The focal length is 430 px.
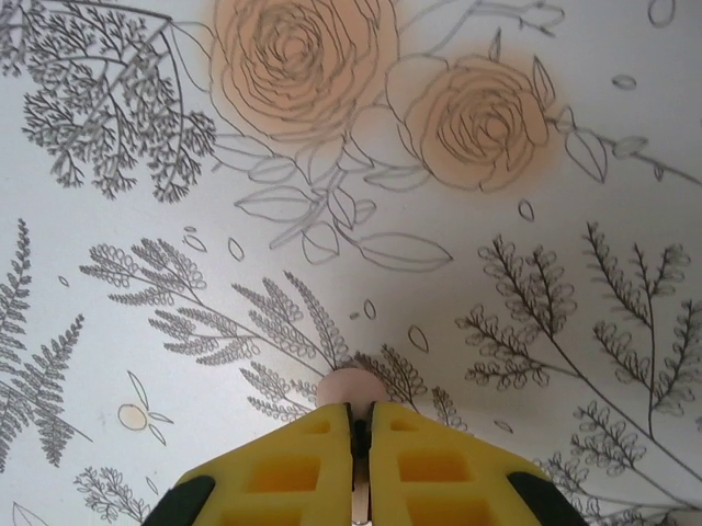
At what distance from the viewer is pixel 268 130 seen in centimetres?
9.4

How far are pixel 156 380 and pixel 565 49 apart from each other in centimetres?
12.2

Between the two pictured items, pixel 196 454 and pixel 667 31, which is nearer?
pixel 667 31

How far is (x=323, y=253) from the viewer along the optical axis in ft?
0.323

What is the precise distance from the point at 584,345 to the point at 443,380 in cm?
3.2

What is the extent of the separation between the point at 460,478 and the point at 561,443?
0.043 meters

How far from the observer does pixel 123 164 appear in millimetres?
101

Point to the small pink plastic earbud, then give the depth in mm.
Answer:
[351, 386], 101 mm

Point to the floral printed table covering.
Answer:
[329, 219]

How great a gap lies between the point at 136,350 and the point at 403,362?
69mm

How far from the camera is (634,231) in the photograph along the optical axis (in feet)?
0.287

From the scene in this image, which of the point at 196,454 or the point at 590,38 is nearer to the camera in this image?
the point at 590,38

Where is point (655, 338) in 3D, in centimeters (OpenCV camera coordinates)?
(6.5, 1.6, 9.1)

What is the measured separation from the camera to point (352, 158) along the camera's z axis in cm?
9.3

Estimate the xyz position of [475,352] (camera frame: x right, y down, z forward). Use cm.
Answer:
(2.8, 2.1, 9.8)

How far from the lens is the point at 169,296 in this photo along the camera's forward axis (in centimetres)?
10.7

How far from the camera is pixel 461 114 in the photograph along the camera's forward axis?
0.288 feet

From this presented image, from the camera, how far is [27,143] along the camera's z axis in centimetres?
10.4

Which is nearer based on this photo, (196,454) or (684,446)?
(684,446)
